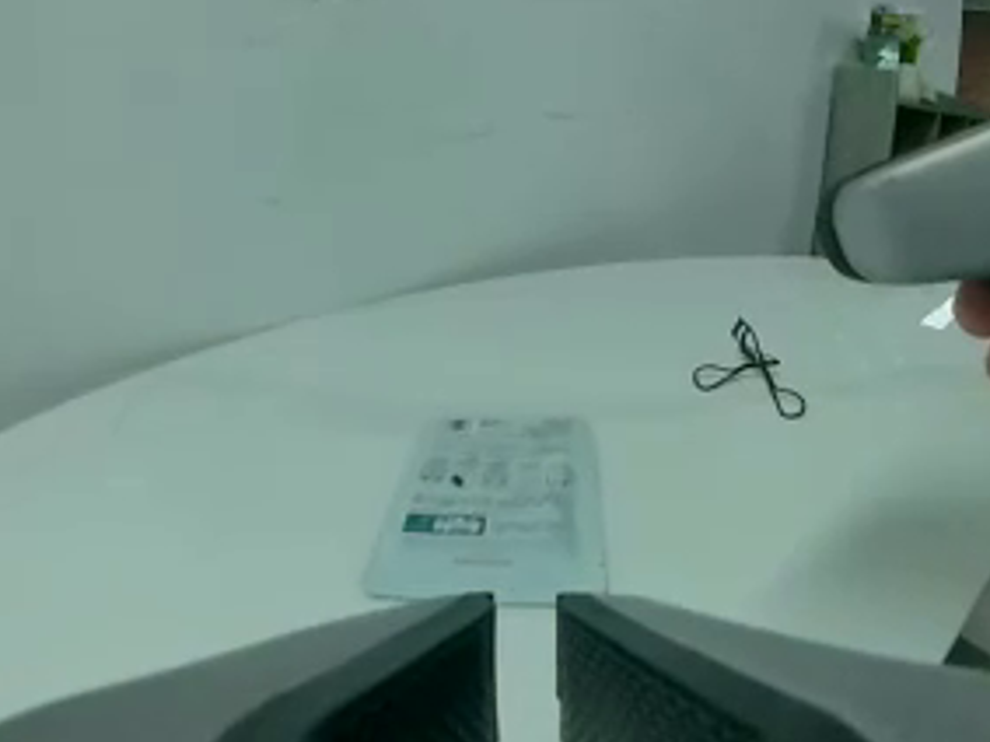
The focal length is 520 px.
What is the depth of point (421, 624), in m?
0.090
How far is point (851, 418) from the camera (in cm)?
33.1
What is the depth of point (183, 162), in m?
0.399
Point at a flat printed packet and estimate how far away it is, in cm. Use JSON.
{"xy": [488, 505], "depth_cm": 27.5}
